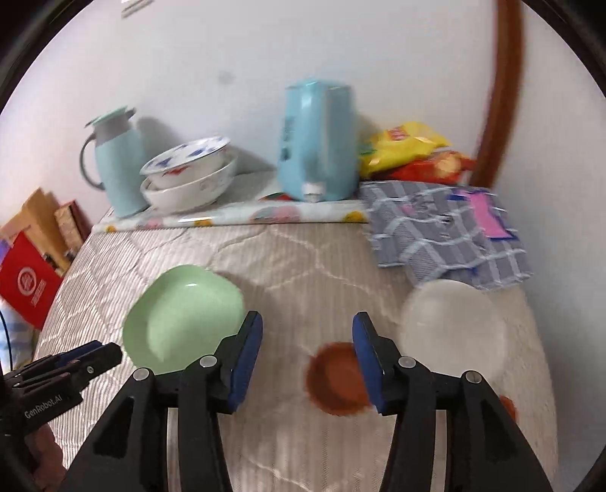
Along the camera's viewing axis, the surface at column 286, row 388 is 0.206 m out.
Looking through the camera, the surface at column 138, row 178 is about 0.378 m away.
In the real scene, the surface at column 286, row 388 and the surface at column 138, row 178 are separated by 0.481 m, point to point.
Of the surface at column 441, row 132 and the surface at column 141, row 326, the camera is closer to the surface at column 141, row 326.
